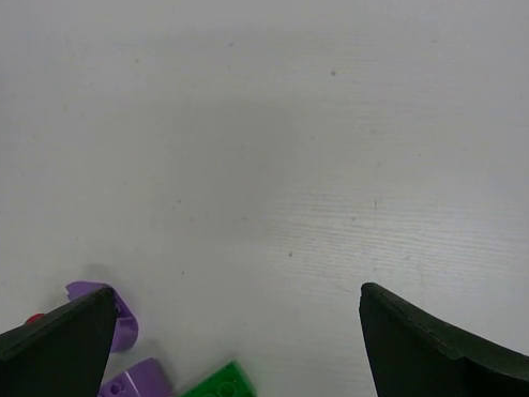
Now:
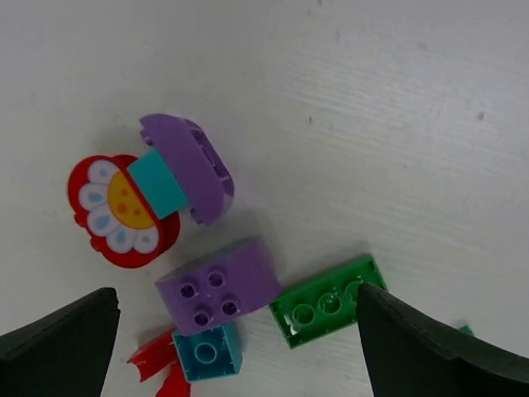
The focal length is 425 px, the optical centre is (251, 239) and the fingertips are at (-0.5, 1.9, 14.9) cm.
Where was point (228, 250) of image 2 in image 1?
[129, 369]
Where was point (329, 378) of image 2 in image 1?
out of view
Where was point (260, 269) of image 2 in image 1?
[152, 379]
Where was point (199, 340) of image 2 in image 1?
out of view
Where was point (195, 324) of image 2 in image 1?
out of view
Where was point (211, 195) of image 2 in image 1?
[113, 330]
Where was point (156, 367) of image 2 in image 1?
out of view
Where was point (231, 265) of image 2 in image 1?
[126, 377]
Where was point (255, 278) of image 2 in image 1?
[145, 386]
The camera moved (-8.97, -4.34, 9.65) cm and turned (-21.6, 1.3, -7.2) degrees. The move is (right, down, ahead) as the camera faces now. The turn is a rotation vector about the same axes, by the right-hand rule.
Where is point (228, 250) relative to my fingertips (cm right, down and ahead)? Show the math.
In image 1: (129, 369)
Lens distortion: small
With the camera's turn undone = (129, 369) rotated by (21.6, -1.3, 7.2) degrees = (118, 189)
Parallax in x = 118 - 228 = -110 px
Pixels from centre = 118 - 251 = -133 px
Depth = (focal length * move right - pixels from centre * move ahead) / parallax = (425 * (-8.97) - (-133) * 9.65) / (-110) = (-3812.25 - (-1283.45)) / (-110) = -2528.8 / (-110) = 23.0 cm
Right of the camera = (x - centre x) * depth / focal length = (228 - 251) * 23.0 / 425 = -1.2 cm
Down from the camera = (y - centre y) * depth / focal length = (250 - 239) * 23.0 / 425 = 0.6 cm
Offset = (right, down, depth) - fingertips = (-1.2, 0.6, 23.0) - (-0.5, 1.9, 14.9) = (-0.7, -1.3, 8.1) cm
Between the fingers? no
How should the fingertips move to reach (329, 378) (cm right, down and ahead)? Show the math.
In image 1: out of view, so can't triangulate
Estimated depth: about 25.8 cm
Right of the camera = (x - centre x) * depth / focal length = (329 - 251) * 25.8 / 425 = 4.7 cm
Down from the camera = (y - centre y) * depth / focal length = (378 - 239) * 25.8 / 425 = 8.4 cm
Offset = (right, down, depth) - fingertips = (4.7, 8.4, 25.8) - (-0.5, 1.9, 14.9) = (5.2, 6.5, 10.9) cm
Between the fingers? no
